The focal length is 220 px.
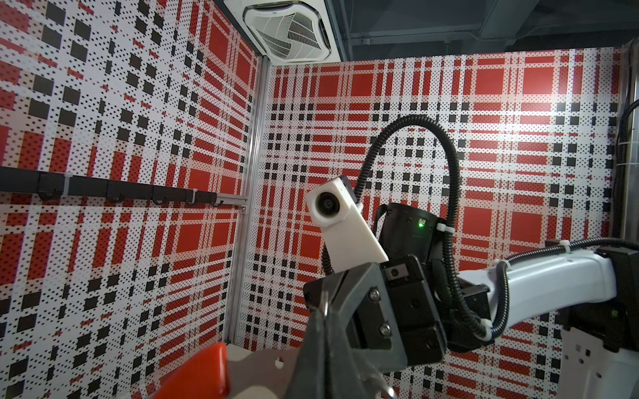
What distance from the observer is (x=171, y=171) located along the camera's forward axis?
54.1 centimetres

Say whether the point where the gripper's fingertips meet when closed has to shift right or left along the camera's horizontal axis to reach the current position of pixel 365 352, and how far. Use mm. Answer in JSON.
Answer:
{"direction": "right", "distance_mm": 24}

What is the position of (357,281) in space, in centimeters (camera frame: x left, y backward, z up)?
(-2.2, -15.1, -5.3)

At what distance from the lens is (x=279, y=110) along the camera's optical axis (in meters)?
0.817

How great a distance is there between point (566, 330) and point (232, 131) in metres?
0.854

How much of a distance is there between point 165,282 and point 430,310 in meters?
0.644

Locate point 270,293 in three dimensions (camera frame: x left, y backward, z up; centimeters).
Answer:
(18.6, -78.3, -31.4)

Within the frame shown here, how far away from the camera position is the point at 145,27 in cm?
44.8

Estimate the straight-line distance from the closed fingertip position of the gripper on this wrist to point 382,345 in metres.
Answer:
0.079

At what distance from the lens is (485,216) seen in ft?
2.035

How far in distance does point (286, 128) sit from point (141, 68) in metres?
0.422

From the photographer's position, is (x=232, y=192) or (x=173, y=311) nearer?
(x=173, y=311)

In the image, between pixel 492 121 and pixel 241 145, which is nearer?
pixel 492 121

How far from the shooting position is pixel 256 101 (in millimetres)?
812

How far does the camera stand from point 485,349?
603 mm

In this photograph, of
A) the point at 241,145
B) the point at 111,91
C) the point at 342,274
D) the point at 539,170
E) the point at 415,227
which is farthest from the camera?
the point at 241,145

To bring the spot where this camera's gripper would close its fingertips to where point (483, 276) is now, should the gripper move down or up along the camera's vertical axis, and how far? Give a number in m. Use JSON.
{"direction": "down", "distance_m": 0.040}

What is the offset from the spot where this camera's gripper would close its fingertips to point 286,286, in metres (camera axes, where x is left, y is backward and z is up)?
(0.129, -0.675, -0.233)

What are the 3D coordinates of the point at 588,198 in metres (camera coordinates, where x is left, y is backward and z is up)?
(-0.664, -0.563, -0.003)

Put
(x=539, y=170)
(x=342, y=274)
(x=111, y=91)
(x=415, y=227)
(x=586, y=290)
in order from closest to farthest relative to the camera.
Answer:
1. (x=342, y=274)
2. (x=415, y=227)
3. (x=586, y=290)
4. (x=111, y=91)
5. (x=539, y=170)

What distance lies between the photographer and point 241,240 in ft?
2.628

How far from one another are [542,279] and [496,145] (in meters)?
0.473

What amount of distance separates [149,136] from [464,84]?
0.824 m

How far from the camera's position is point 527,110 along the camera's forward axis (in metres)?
0.609

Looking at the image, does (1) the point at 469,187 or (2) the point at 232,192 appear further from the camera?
(2) the point at 232,192

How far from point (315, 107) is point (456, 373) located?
85.9 cm

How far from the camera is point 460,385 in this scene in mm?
615
